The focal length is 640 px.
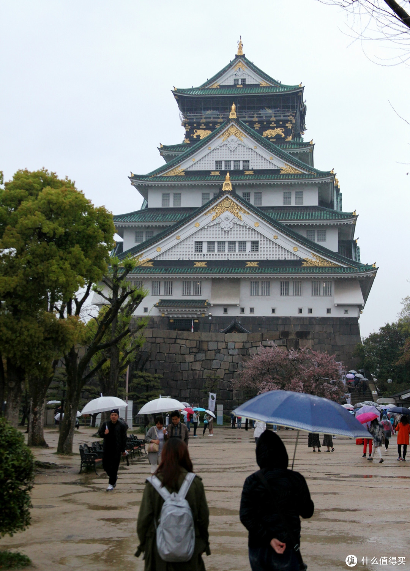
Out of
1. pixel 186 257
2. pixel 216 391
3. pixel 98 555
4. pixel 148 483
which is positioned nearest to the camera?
pixel 148 483

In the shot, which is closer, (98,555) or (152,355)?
(98,555)

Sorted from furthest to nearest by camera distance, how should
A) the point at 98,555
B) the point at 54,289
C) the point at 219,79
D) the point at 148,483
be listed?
the point at 219,79 > the point at 54,289 > the point at 98,555 > the point at 148,483

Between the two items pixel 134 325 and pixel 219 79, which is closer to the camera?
pixel 134 325

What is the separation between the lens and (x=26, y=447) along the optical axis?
24.6 feet

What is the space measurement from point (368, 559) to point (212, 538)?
208cm

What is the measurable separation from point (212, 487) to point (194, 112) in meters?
49.3

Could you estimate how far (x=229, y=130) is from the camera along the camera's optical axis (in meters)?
50.8

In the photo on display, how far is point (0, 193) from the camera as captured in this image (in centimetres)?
1561

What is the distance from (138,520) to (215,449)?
17970 mm

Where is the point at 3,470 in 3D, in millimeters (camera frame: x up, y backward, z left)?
(-2028, -6988, 2215)

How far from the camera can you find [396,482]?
14.0 m

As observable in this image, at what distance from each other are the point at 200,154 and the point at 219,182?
3.00 metres

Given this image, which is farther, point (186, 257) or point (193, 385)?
point (186, 257)

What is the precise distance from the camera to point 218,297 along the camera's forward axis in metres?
44.9

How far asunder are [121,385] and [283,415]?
2974 cm

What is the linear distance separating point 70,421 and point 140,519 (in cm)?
1434

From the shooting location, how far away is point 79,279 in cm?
1644

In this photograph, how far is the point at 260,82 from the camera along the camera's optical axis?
190 ft

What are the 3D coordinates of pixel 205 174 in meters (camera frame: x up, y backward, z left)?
(8.80, -50.59, -0.05)

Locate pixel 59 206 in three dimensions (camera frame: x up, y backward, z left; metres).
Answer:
(1.99, -16.02, 3.65)

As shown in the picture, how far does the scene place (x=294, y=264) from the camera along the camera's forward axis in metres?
44.2

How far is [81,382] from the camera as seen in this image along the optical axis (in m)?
18.9
